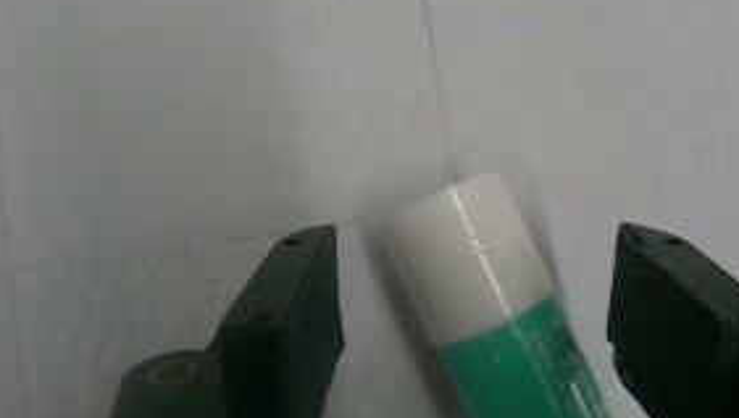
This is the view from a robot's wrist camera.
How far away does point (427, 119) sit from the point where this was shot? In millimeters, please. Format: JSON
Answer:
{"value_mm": 128}
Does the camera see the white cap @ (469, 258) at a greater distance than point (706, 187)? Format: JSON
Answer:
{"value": false}
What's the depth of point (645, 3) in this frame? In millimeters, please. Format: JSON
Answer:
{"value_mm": 133}
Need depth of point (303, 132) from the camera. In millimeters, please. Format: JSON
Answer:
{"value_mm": 128}
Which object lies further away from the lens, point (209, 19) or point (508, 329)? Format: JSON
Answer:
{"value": "point (209, 19)"}
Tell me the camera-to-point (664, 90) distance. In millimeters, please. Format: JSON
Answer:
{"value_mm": 130}
